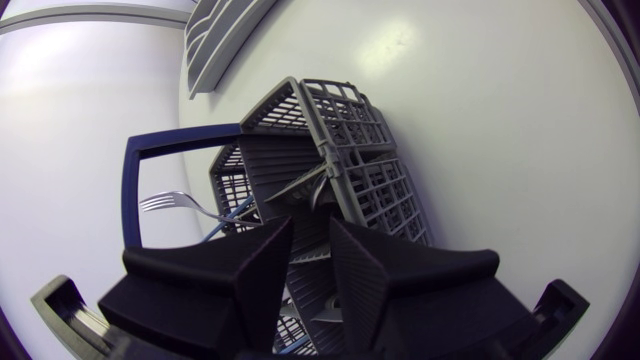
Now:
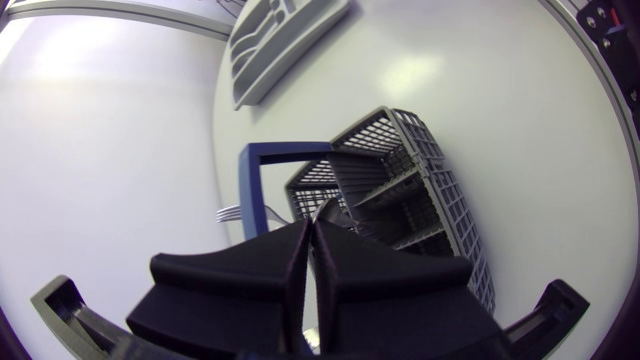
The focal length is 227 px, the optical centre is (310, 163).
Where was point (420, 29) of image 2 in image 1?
out of view
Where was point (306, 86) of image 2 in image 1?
[255, 64]
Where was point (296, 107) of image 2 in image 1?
[247, 88]
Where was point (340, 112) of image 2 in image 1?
hidden
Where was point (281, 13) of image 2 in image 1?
out of view
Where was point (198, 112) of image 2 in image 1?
[163, 106]
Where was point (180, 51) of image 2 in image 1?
[144, 46]
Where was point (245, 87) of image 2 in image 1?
[198, 74]
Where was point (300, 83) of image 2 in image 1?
[250, 61]
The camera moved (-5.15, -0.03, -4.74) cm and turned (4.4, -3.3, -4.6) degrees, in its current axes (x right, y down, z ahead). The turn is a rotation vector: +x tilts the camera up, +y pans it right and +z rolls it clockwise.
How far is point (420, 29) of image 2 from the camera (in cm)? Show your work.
Match in image 1: out of view, so can't triangulate
Depth by eye ≈ 25.4 cm
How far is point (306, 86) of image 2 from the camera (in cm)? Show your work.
Match in image 1: (255, 64)
Lens distortion: too large to triangulate
Depth by eye ≈ 41.7 cm
